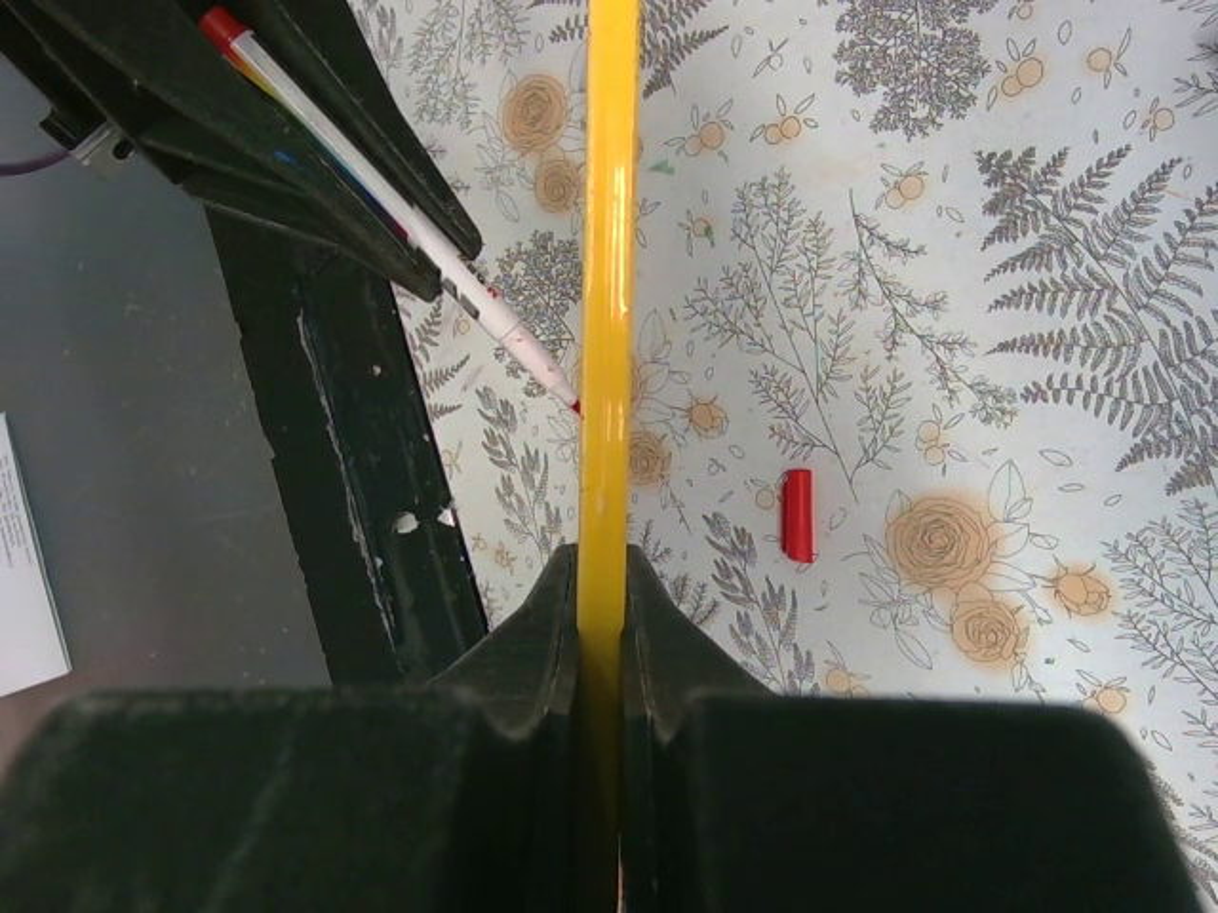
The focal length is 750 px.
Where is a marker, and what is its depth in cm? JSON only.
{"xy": [225, 33], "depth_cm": 16.7}
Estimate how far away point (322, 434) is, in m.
0.453
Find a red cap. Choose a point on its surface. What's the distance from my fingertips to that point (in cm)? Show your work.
Where the fingertips would meet: at (602, 561), depth ≈ 14.9 cm
Red cap: at (796, 485), depth ≈ 33.8 cm
Forward = object depth - fingertip depth = 33.8 - 14.9 = 18.9 cm
Right of the fingertips ≈ 8.6 cm
Down from the fingertips ≈ -1.0 cm
Straight-line distance = sqrt(forward^2 + right^2 + down^2) = sqrt(18.9^2 + 8.6^2 + (-1.0)^2) = 20.8 cm
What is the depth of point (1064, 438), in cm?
30.1
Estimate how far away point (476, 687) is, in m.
0.078
